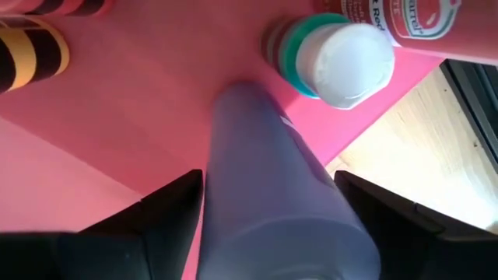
If each object's y is its pixel distance from the top edge of the image, which is nearer zero, the green bottle at (x=334, y=57) or the purple bottle at (x=271, y=194)? -> the green bottle
When the red bottle at (x=405, y=22) is spotted before the purple bottle at (x=271, y=194) during a straight side-to-side glance across the photo, toward which side, right or left, is the glance moving? -> left
Suppose the purple bottle at (x=271, y=194) and the red bottle at (x=405, y=22) trade spots. Would the purple bottle at (x=271, y=194) then be the one farther left in the image? -> no
For someone facing the lens head-on, which arm, left or right, would have to reach across their body to touch the green bottle at (x=334, y=57)? -> right
Compared with panning right, does panning the camera left carry more or less chance of the green bottle at (x=334, y=57) blocking the middle of the view? -> less
